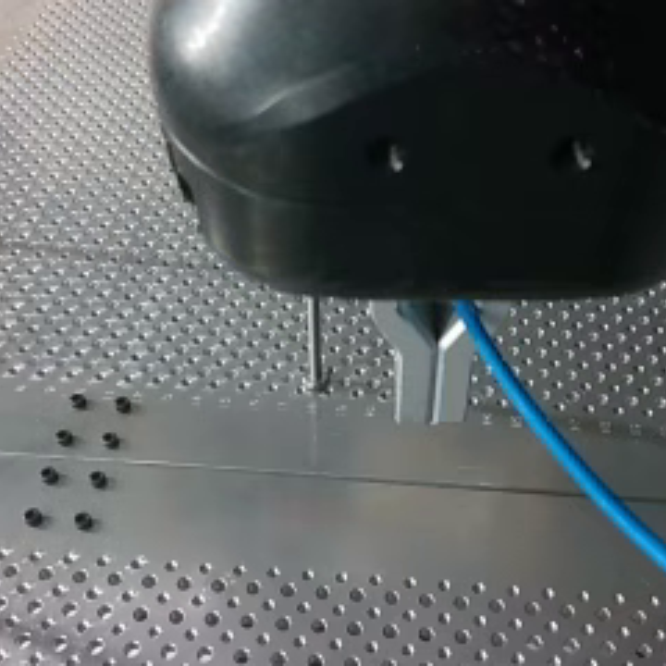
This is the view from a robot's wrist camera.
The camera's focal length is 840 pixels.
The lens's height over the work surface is 17.9 in.
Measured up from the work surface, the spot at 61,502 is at 0.0 in.
